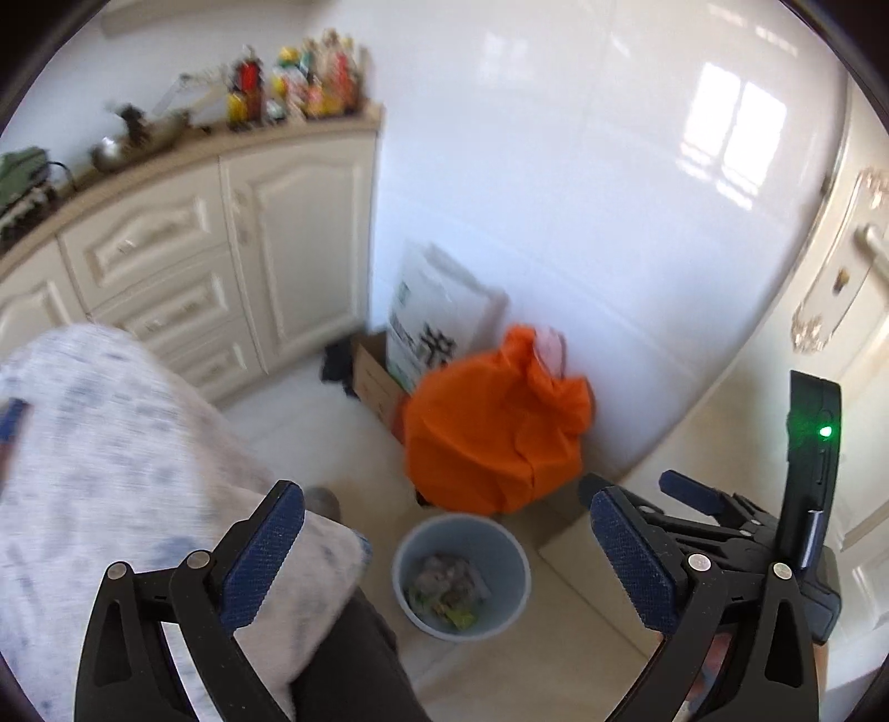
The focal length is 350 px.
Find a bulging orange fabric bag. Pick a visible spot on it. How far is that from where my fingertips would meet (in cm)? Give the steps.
Where the fingertips would meet: pixel (447, 478), depth ≈ 13.1 cm
Bulging orange fabric bag: pixel (494, 427), depth ≈ 64.0 cm
Forward = object depth − fingertip depth = 64.0 − 13.1 = 50.9 cm
Right of the fingertips ≈ 8.7 cm
Down from the fingertips ≈ 3.9 cm
Straight-line distance = √(forward² + right² + down²) = √(50.9² + 8.7² + 3.9²) = 51.8 cm
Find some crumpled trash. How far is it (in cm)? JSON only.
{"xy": [448, 591], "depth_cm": 68.8}
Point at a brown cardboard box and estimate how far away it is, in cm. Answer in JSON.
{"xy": [372, 379], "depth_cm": 93.5}
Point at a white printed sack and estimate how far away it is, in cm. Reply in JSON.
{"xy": [433, 317], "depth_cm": 72.1}
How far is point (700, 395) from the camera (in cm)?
47.0
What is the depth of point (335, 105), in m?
0.611
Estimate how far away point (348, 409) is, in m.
1.045
